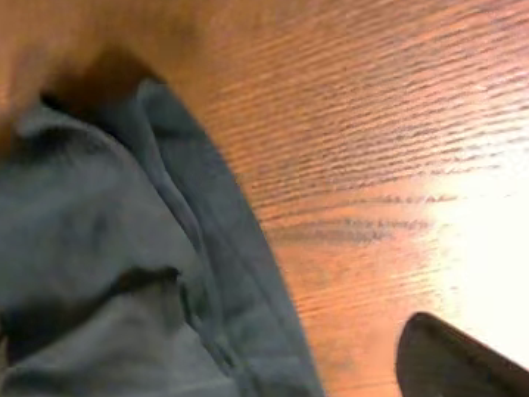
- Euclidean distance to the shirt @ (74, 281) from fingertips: 0.13 m
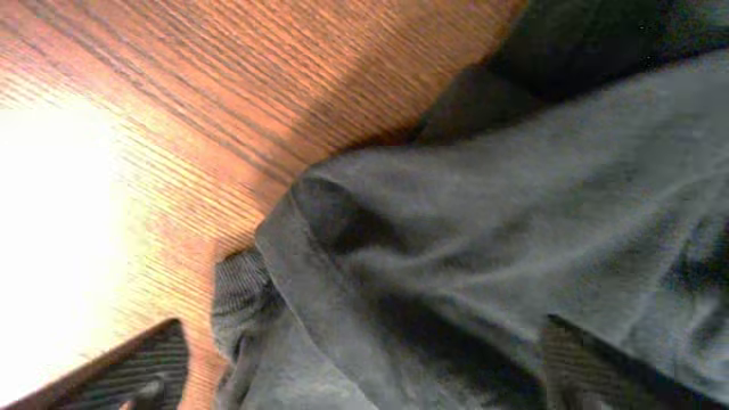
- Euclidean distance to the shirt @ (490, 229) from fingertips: 0.07 m
